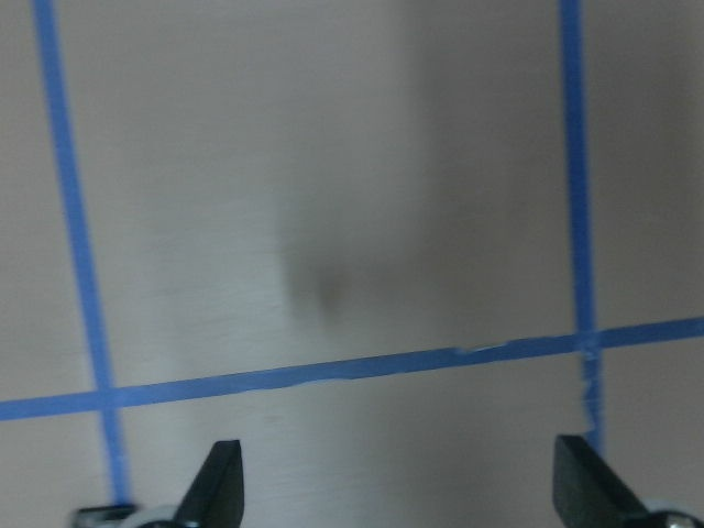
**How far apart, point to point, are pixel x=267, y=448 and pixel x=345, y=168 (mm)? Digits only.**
144

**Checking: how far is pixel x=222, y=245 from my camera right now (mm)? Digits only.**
246

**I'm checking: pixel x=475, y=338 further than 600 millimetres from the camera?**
Nope

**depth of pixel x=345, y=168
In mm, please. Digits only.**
242

